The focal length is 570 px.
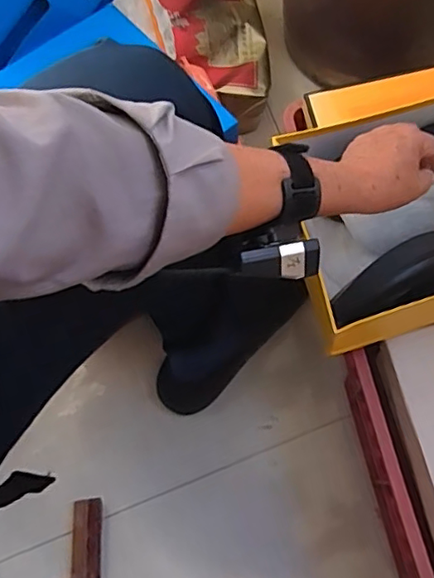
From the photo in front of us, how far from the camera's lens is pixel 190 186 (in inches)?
13.10

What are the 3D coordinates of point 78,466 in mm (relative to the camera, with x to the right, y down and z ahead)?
(-169, 222, 836)

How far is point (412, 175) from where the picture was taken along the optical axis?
47.6 centimetres

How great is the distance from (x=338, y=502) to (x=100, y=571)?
1.942 ft

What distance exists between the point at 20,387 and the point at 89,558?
39.5 cm

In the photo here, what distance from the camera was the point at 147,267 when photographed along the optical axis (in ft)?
1.160

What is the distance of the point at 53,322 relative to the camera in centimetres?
46.6

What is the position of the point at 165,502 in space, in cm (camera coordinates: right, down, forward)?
(-5.6, 26.5, 80.9)

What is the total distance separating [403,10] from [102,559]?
0.845 meters

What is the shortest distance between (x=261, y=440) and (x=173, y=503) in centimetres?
13.3

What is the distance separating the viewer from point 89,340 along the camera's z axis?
1.614 ft

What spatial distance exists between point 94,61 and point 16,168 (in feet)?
0.574

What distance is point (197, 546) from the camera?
31.29 inches

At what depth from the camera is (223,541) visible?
79.1cm

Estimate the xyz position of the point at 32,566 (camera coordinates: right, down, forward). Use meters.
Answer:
(-0.211, 0.327, 0.807)

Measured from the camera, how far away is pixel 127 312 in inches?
19.27

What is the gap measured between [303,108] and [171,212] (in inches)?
19.55

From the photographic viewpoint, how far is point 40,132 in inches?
11.20
